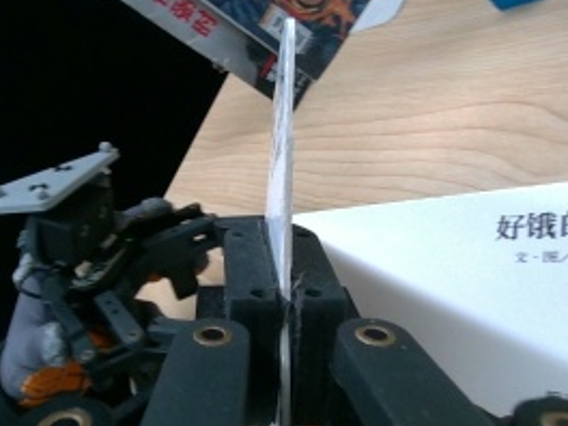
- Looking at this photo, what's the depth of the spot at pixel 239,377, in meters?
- Looks like 0.06 meters.
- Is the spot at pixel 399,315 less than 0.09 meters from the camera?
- No
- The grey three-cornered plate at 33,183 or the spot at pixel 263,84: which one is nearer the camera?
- The grey three-cornered plate at 33,183 is closer.
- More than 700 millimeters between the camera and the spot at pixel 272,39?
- No
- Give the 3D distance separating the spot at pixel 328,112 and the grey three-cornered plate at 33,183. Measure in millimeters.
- I get 212 millimeters.
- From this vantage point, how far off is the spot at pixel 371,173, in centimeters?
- It's 28 centimeters away.
